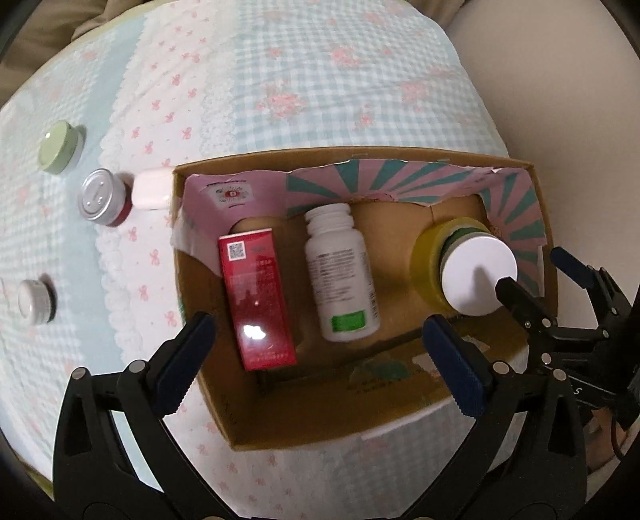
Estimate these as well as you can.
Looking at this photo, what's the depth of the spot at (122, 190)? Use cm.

17.5 cm

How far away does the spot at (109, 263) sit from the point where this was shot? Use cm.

17.6 cm

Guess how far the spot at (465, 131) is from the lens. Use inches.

10.5 in

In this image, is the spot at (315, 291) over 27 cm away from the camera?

Nope

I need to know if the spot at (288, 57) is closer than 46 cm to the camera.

Yep

